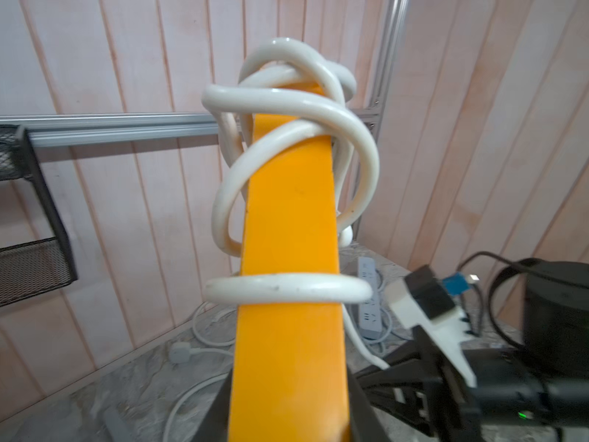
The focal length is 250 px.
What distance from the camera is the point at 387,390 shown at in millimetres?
228

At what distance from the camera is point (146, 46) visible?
0.341 metres

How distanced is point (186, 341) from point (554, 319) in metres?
0.514

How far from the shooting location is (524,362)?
209 mm

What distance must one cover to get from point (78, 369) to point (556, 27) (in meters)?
1.003

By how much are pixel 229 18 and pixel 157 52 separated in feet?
0.435

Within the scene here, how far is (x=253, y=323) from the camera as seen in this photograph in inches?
2.52

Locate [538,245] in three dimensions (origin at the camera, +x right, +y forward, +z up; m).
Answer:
(0.537, 0.559, -0.051)

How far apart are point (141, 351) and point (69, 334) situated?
127 millimetres

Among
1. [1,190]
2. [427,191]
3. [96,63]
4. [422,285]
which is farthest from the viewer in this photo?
[427,191]

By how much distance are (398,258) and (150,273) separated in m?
0.690

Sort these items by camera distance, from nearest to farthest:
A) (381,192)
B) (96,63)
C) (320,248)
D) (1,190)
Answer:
(320,248), (1,190), (96,63), (381,192)

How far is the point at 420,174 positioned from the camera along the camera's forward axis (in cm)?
69.3

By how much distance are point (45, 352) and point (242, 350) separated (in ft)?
1.567

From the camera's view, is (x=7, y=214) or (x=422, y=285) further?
(x=7, y=214)

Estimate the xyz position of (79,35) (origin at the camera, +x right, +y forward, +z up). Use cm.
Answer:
(-25.5, 29.0, 20.5)

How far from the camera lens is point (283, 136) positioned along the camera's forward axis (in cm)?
7.7

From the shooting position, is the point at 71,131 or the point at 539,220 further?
the point at 539,220

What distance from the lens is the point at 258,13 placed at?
43.4 centimetres

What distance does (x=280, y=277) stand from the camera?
0.214 ft

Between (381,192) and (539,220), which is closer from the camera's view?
(539,220)

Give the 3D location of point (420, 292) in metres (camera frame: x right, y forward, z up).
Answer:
(0.094, 0.187, -0.050)

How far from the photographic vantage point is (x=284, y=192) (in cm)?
7.8
